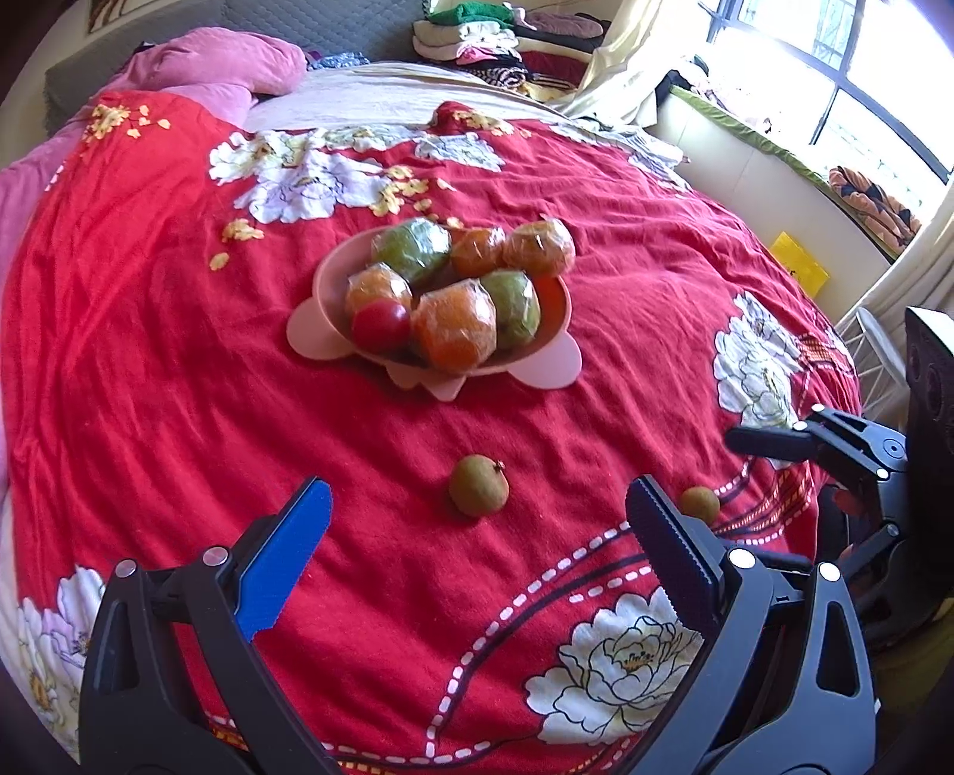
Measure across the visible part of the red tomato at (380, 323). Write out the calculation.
Actual size ~ 2.7 cm
Opposite edges: (379, 299), (382, 353)
Size in pixels = sqrt((382 - 379)**2 + (353 - 299)**2) = 54 px
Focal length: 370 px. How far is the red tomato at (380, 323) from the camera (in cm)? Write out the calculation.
Distance = focal length * actual size / size in pixels = 370 * 2.7 / 54 = 18.5 cm
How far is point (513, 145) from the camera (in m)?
0.41
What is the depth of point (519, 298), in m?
0.19
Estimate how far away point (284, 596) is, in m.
0.07
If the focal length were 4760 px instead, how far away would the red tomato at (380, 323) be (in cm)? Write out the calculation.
Distance = focal length * actual size / size in pixels = 4760 * 2.7 / 54 = 238.0 cm
